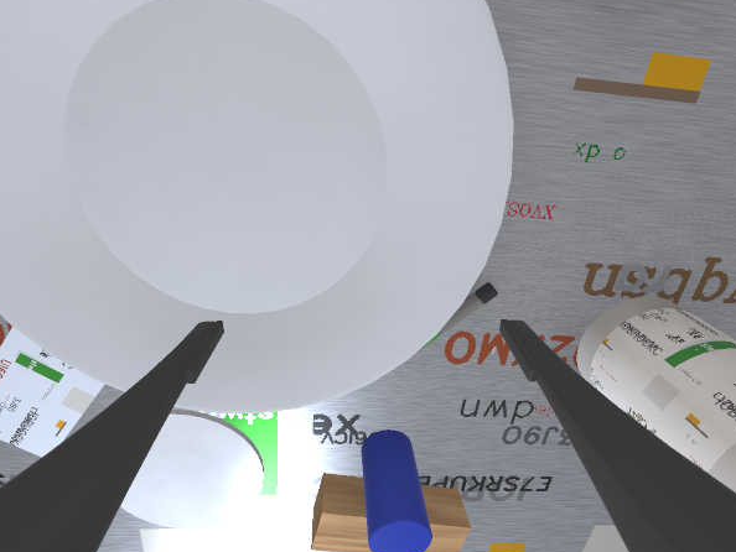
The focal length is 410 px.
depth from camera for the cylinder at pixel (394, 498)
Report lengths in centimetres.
22.0
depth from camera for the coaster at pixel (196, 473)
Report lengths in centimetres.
26.4
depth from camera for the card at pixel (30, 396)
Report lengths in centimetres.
23.5
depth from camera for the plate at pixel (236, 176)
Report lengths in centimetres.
19.2
